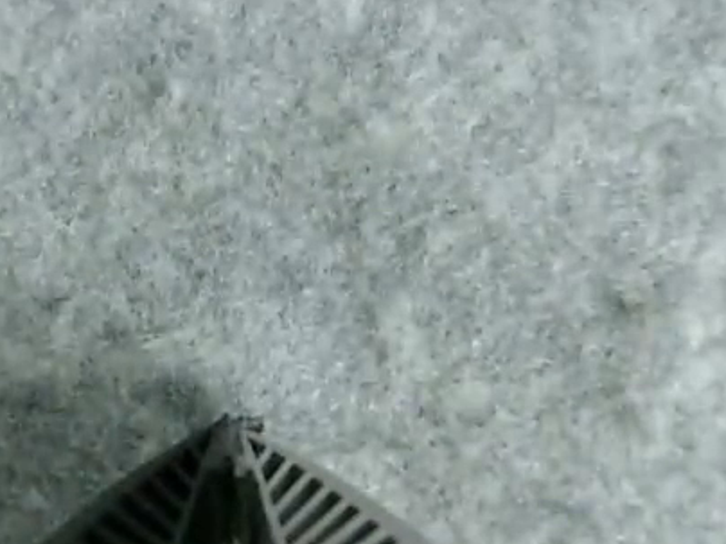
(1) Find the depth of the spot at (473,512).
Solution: 14.6 cm
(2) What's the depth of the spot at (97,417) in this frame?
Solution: 14.2 cm
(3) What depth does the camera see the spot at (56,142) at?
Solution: 14.7 cm
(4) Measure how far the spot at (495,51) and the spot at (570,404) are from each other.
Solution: 6.6 cm
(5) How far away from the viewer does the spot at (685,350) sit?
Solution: 15.2 cm
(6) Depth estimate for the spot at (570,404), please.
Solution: 14.9 cm
